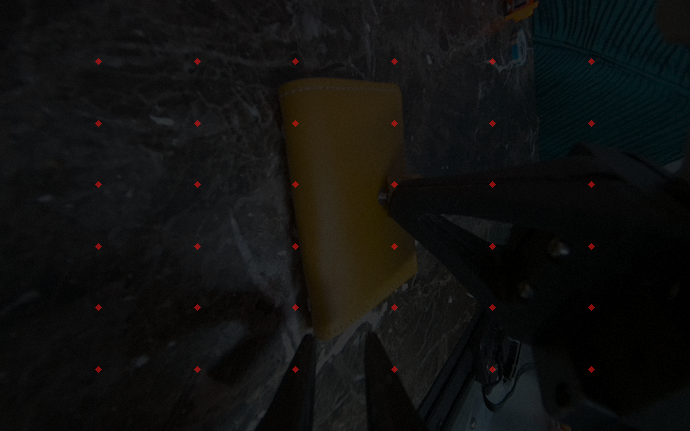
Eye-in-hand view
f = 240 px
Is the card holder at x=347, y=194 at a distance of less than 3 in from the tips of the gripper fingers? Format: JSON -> {"estimate": true}
